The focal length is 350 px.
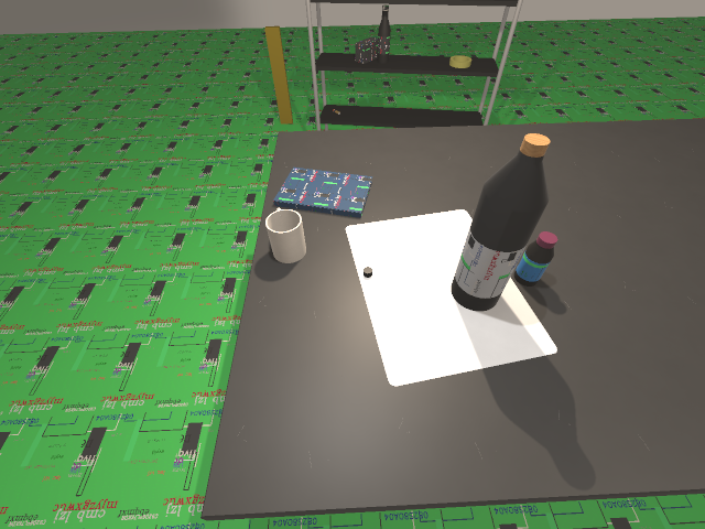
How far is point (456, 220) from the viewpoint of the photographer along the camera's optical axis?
0.799 metres

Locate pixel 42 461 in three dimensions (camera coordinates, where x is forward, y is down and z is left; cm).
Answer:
(107.3, 60.7, 95.8)

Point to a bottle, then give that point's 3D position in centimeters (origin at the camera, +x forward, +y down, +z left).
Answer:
[502,226], at (48.5, -5.3, -21.0)

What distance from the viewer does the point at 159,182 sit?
2056 mm

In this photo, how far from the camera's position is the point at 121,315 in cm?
142.9

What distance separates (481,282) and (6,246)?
2.231 m

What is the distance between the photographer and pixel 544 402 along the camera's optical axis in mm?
522

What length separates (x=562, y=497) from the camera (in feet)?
1.456

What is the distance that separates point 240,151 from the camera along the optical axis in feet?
7.474

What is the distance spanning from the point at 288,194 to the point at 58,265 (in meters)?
1.450

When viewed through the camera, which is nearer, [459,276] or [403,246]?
[459,276]

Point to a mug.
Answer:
(286,241)

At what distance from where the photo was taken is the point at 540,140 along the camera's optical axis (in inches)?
16.86

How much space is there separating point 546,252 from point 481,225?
182 millimetres

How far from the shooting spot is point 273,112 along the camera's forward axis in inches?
104.21

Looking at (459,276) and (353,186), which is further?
(353,186)

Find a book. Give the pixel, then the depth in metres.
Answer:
(324,192), 0.851 metres

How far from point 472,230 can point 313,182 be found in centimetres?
46.8

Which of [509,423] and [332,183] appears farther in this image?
[332,183]

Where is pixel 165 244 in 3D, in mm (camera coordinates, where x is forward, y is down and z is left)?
(1707, -100, 917)
